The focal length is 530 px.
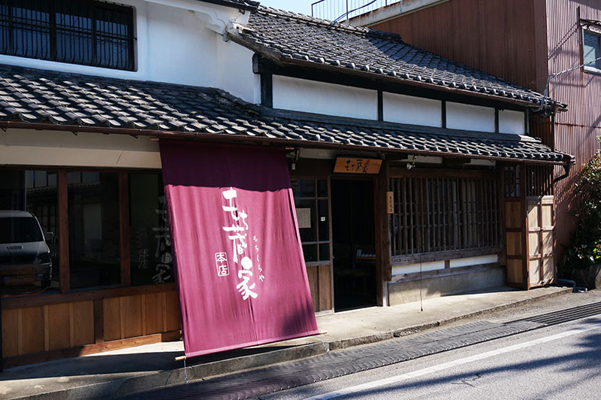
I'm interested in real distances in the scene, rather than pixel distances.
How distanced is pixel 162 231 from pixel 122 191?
92cm

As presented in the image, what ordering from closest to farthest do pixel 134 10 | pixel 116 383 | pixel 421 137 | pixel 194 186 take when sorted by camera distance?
pixel 116 383, pixel 194 186, pixel 134 10, pixel 421 137

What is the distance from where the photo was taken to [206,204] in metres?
7.62

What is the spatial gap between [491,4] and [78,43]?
11431 millimetres

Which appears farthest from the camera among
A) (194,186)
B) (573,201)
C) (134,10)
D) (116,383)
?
(573,201)

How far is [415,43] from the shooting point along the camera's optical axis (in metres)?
17.4

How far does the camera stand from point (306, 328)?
809 cm

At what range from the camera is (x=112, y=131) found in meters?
6.64

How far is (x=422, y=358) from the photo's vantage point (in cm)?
772

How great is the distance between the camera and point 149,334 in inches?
326

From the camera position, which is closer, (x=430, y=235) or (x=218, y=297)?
(x=218, y=297)

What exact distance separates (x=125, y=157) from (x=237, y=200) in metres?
1.80

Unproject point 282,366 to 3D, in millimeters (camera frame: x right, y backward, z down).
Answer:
(-251, -7535, 2367)

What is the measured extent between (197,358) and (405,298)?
18.0ft

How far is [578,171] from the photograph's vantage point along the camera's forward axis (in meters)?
14.6

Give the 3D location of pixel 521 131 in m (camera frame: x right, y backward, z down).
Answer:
(5.84, -13.98, -1.79)

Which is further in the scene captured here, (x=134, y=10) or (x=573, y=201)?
(x=573, y=201)

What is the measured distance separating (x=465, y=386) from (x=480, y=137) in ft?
25.7

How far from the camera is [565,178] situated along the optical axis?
1417 centimetres

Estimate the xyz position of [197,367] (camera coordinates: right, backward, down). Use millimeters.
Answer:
(-1361, -7031, 2219)

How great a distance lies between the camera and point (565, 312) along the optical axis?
35.1 feet

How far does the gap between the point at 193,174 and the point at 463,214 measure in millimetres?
7531

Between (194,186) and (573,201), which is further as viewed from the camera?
(573,201)
